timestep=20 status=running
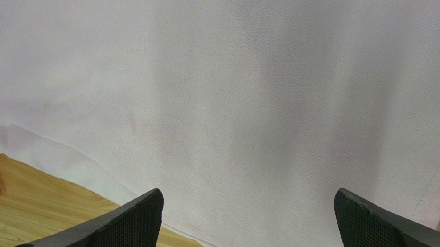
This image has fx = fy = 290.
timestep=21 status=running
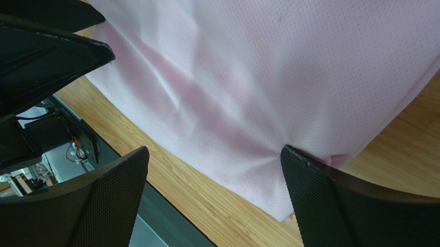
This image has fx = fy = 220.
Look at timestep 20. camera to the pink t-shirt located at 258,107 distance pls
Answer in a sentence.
That's 8 inches.
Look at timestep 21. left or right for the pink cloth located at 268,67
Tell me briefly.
Right, that's it.
